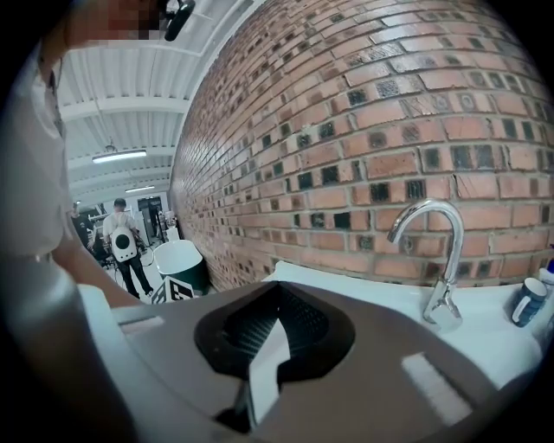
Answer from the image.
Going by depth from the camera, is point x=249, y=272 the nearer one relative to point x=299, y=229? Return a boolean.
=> False
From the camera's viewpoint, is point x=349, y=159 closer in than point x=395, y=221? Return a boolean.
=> False
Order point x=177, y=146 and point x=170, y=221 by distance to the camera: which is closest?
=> Point x=177, y=146
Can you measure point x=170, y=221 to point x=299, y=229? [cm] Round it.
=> About 431 cm
